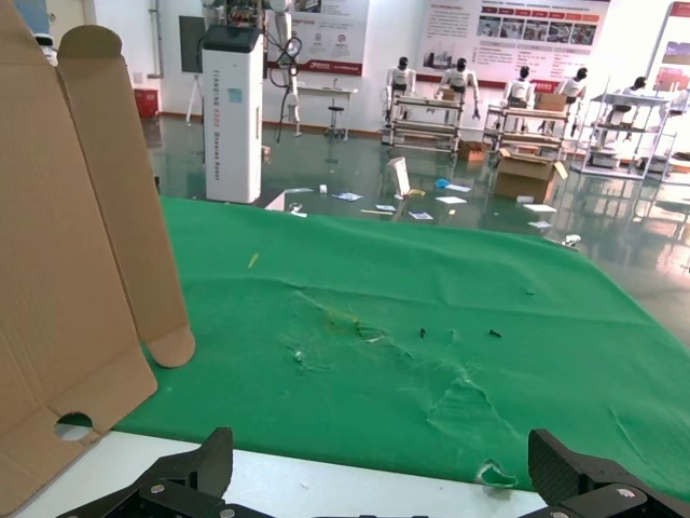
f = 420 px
pixel (475, 294) range from camera: 593 millimetres
the torn cloth at (454, 325) distance from viewpoint: 515 millimetres
farther object (pixel (406, 201) | pixel (287, 404)): Pixel (406, 201)
pixel (475, 294) / the torn cloth at (454, 325) distance: 99 millimetres
pixel (347, 433) distance from viewpoint: 343 millimetres
pixel (347, 433) to pixel (470, 377) dist: 152 millimetres
straight-line distance pixel (390, 411) to pixel (287, 404): 91 millimetres
depth reading for pixel (470, 377): 426 millimetres
